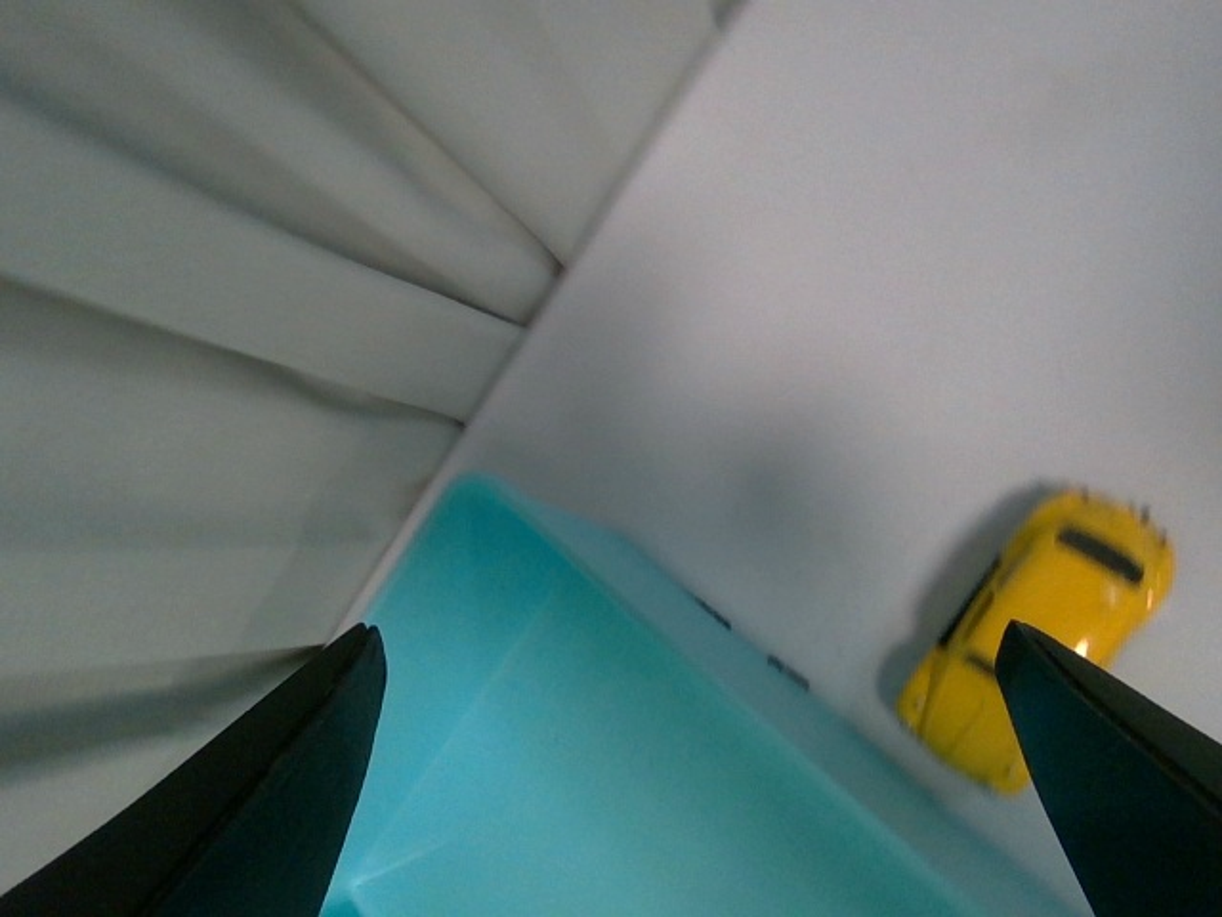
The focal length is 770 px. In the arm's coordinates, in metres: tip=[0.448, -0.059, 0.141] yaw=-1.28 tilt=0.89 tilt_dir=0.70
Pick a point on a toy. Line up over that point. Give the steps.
Toy: pixel (1070, 583)
Spot straight below the gripper: (874, 666)
Gap right in the picture ≈ 0.065 m
Gap up in the picture ≈ 0.024 m
Picture right, in the arm's axes = (cos(yaw), sin(yaw)) = (cos(-1.28), sin(-1.28)) = (0.287, -0.958)
Picture up, in the arm's axes = (-sin(yaw), cos(yaw)) = (0.958, 0.287)
Move = gap right · picture right + gap up · picture up = 0.065 · (0.287, -0.958) + 0.024 · (0.958, 0.287) = (0.042, -0.055) m
Goal = tip + move = (0.448, -0.059) + (0.042, -0.055) = (0.490, -0.114) m
Distance to move = √(0.042² + (-0.055)²) = 0.069 m
Lined up already (within 0.02 m)? 0.069 ≥ 0.02, so no
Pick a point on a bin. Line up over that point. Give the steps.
Bin: pixel (611, 765)
Spot straight below the gripper: (874, 666)
Gap right in the picture ≈ -0.109 m
Gap up in the picture ≈ -0.041 m
Picture right, in the arm's axes = (cos(yaw), sin(yaw)) = (cos(-1.28), sin(-1.28)) = (0.287, -0.958)
Picture up, in the arm's axes = (-sin(yaw), cos(yaw)) = (0.958, 0.287)
Move = gap right · picture right + gap up · picture up = -0.109 · (0.287, -0.958) + (-0.041) · (0.958, 0.287) = (-0.071, 0.093) m
Goal = tip + move = (0.448, -0.059) + (-0.071, 0.093) = (0.377, 0.034) m
Distance to move = √((-0.071)² + 0.093²) = 0.117 m
Lined up already (within 0.02 m)? 0.117 ≥ 0.02, so no
